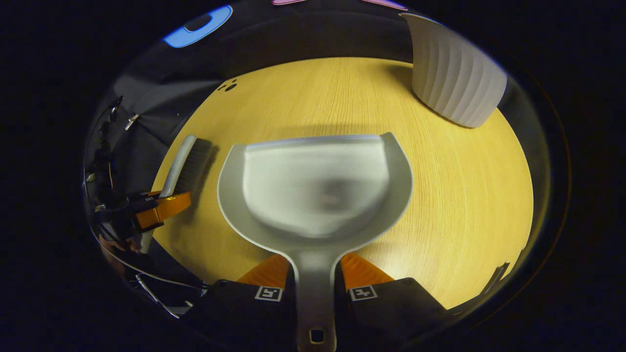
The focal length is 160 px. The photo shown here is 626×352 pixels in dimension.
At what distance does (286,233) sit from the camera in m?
0.14

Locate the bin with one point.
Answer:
[454, 88]

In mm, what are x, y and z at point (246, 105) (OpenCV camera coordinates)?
(-164, -206, 319)

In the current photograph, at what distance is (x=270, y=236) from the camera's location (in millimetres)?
134

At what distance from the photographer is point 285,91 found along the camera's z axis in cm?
30.8

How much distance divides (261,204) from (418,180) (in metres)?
0.19

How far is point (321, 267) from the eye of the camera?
92 millimetres

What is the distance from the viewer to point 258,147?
178 mm

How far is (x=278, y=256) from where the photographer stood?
0.11m

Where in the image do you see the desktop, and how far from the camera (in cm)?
(439, 195), 15.3 cm

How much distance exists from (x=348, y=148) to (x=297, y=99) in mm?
198

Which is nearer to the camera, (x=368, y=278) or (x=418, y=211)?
(x=368, y=278)

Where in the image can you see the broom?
(188, 164)

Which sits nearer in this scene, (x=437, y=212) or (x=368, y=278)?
(x=368, y=278)

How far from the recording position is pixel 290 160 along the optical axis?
0.17m

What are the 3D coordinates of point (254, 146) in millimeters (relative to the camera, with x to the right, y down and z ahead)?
(-73, -47, 178)

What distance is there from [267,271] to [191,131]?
0.50 metres

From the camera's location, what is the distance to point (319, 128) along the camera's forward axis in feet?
0.77

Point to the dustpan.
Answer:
[317,185]

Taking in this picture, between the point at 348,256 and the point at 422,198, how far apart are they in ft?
0.42

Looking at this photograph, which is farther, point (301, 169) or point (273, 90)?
point (273, 90)
